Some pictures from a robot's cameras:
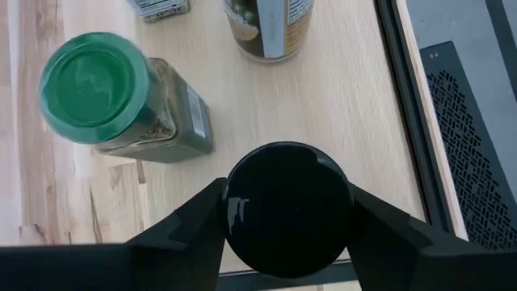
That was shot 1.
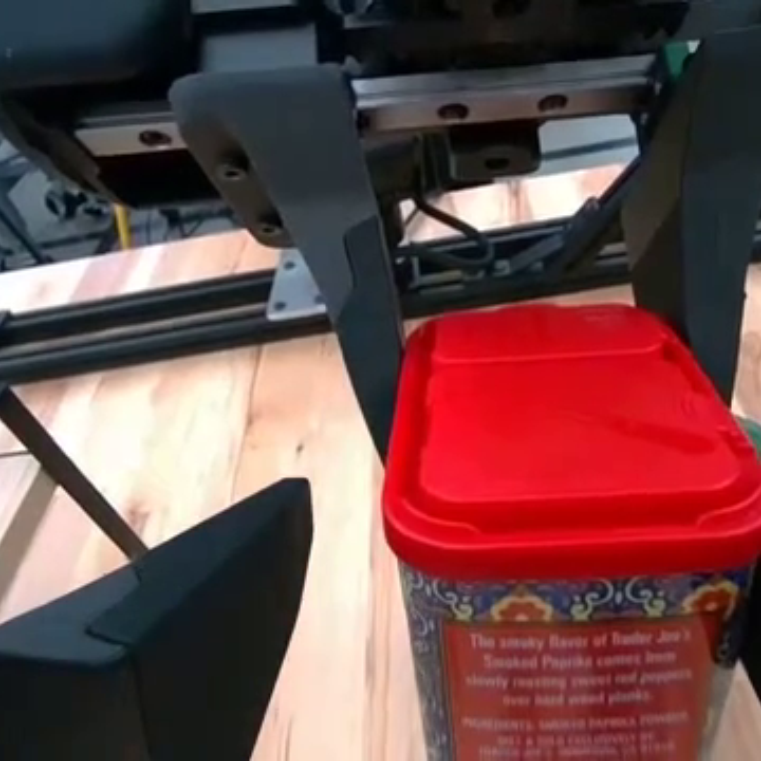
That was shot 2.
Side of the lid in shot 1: left.
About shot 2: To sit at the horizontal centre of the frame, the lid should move left.
